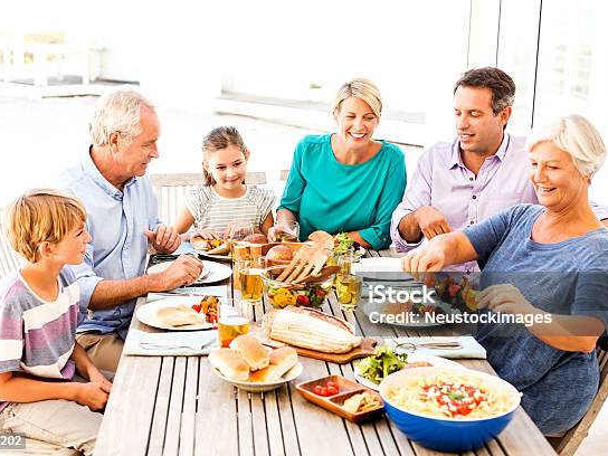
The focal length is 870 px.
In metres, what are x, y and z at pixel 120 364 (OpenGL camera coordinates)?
(-0.44, -0.33, -2.06)

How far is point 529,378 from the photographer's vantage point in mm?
2378

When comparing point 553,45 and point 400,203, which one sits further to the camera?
point 553,45

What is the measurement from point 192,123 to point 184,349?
897 cm

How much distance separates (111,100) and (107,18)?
11.6m

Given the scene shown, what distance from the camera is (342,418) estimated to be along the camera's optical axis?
1.80m

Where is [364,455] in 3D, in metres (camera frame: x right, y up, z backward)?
(0.12, -0.43, -1.65)

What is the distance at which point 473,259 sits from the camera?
272 centimetres

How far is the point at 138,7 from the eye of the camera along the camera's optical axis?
1303 centimetres

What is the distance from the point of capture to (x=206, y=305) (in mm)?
2401

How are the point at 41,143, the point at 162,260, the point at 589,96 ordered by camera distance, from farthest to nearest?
1. the point at 41,143
2. the point at 589,96
3. the point at 162,260

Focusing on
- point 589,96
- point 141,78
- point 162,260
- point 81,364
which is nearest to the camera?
point 81,364

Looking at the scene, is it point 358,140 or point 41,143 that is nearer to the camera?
point 358,140

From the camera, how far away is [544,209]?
8.36ft

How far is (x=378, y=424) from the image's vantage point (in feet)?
5.86

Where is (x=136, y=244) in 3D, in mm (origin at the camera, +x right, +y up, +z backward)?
(-578, -56, -2988)

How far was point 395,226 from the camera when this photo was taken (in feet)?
10.8

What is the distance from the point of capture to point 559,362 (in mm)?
2368

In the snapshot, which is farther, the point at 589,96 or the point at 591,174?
the point at 589,96

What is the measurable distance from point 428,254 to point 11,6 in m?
12.9

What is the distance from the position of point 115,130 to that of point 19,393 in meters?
0.96

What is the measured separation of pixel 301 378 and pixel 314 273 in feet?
1.70

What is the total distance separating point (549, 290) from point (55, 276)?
1352 mm
